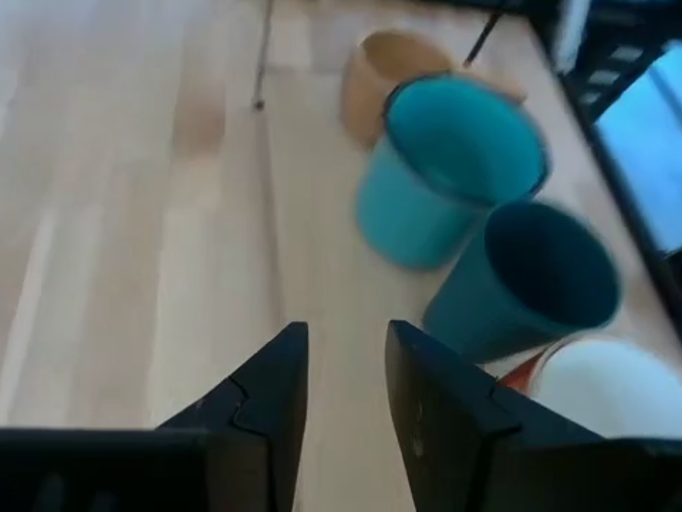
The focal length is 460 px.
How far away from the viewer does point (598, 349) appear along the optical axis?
0.705 ft

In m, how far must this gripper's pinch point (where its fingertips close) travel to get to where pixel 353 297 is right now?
0.22

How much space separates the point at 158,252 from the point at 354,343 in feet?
0.56

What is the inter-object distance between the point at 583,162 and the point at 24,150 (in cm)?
57.9

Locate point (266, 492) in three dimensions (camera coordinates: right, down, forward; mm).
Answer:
(-9, 29, 55)

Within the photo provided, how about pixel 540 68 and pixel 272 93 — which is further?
pixel 540 68

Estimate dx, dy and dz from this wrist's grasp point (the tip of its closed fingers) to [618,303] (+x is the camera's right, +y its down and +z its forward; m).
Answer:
(0.134, 0.003, 0.125)

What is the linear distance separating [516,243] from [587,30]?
1.930ft

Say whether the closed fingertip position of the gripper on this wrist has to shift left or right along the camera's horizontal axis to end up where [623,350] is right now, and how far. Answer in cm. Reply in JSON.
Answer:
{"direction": "right", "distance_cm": 12.6}

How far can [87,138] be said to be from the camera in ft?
1.29

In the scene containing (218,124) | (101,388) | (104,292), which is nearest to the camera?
(101,388)

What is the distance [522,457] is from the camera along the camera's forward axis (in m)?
0.05

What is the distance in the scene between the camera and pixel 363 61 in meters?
0.37

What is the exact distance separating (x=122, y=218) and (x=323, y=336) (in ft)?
0.64

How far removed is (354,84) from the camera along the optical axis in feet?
1.28

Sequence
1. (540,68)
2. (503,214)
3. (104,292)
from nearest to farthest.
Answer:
(503,214)
(104,292)
(540,68)

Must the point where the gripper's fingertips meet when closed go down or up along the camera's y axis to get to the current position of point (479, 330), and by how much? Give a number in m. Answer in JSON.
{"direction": "down", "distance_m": 0.022}

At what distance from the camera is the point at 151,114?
16.75 inches

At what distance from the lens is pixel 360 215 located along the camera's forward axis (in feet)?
1.19

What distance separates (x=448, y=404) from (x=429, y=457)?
0.047 feet

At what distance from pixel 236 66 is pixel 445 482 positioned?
1.630ft

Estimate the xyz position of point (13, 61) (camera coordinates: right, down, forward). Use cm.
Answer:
(-31.3, -18.6, 41.4)

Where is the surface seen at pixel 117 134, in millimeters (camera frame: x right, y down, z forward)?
(-204, -111, 404)

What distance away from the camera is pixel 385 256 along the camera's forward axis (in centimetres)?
35.9

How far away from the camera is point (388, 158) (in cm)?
29.9

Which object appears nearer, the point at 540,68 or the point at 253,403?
the point at 253,403

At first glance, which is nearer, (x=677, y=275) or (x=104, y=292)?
(x=104, y=292)
